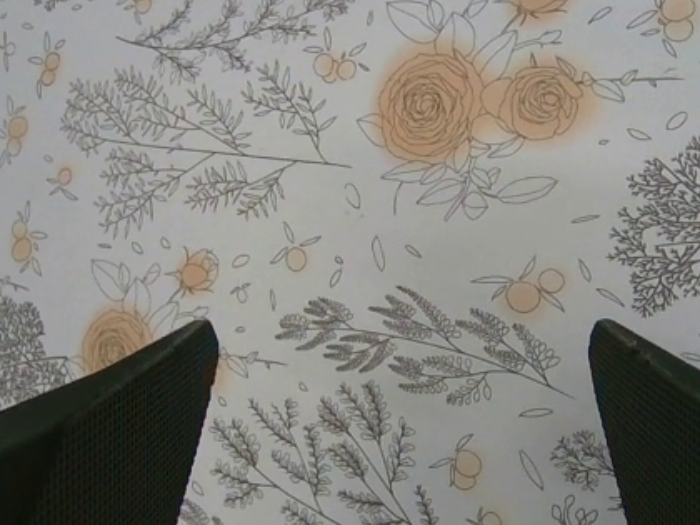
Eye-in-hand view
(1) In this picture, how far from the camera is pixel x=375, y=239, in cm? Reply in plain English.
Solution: Seen from the camera, pixel x=375, y=239 lies at a depth of 24.2cm.
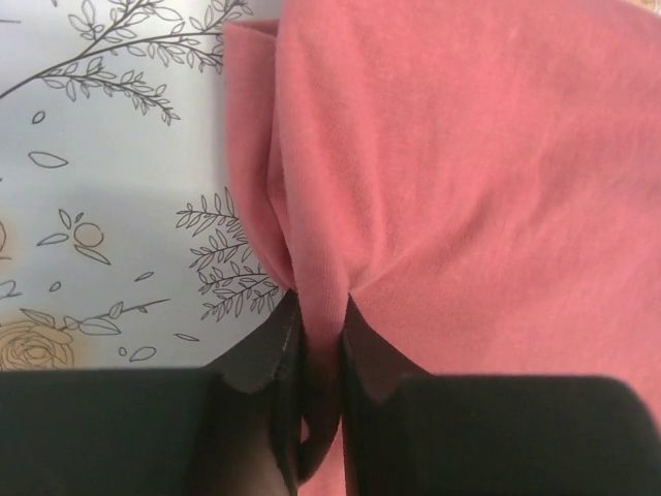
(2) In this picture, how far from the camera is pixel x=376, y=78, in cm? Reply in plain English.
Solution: Seen from the camera, pixel x=376, y=78 lies at a depth of 13.4cm.
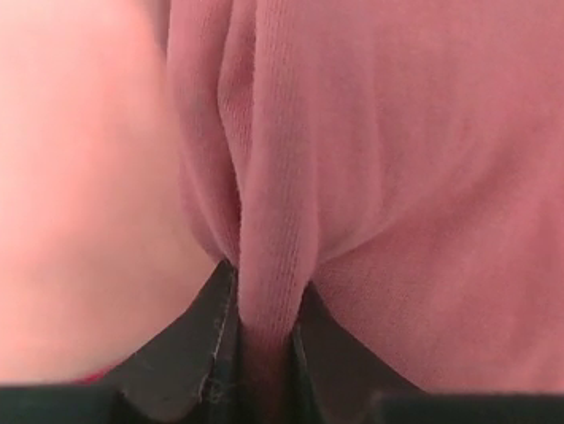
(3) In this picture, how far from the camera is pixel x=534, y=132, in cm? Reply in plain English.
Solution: Seen from the camera, pixel x=534, y=132 lies at a depth of 16.9cm.
